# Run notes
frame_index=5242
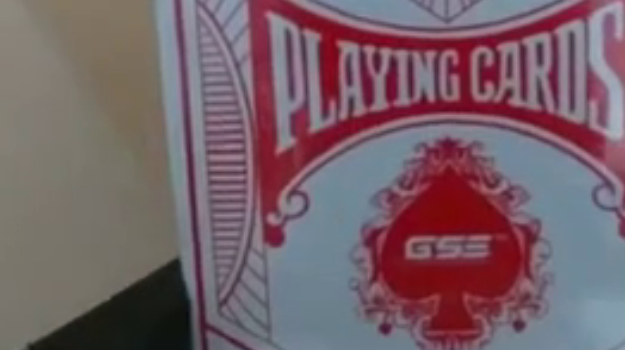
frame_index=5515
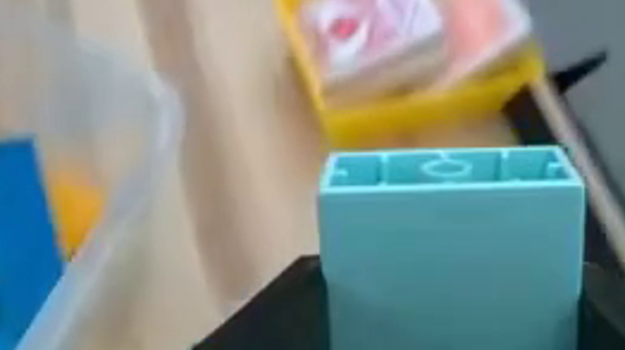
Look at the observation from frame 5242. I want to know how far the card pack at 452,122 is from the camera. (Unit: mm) 86 mm
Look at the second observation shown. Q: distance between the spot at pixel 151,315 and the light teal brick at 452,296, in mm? 373 mm
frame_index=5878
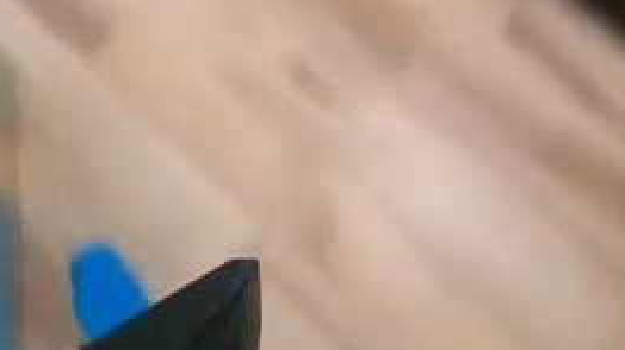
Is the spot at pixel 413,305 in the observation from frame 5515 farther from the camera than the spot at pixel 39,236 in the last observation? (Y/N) N
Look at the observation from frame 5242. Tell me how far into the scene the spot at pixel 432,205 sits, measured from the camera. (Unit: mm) 88 mm
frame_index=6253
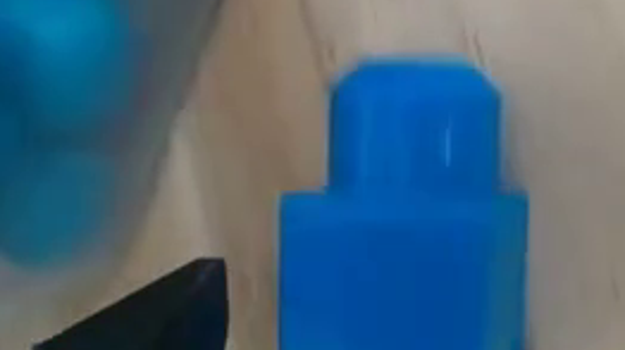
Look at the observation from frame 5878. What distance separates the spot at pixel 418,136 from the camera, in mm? 448 mm
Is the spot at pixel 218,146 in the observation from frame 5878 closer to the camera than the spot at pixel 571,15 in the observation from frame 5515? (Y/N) Y
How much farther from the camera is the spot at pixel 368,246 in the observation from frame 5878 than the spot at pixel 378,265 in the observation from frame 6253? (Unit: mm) 323 mm
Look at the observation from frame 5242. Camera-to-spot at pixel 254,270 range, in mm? 91 mm
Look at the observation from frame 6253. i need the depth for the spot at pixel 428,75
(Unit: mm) 116 mm
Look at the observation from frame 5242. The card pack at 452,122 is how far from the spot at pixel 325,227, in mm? 19 mm
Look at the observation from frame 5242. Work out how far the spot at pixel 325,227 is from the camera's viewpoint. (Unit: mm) 90 mm
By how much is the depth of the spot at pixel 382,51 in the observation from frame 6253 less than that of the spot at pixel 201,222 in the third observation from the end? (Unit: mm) 337 mm
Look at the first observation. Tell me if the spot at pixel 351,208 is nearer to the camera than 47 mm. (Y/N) N
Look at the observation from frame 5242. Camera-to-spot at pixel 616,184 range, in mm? 85 mm
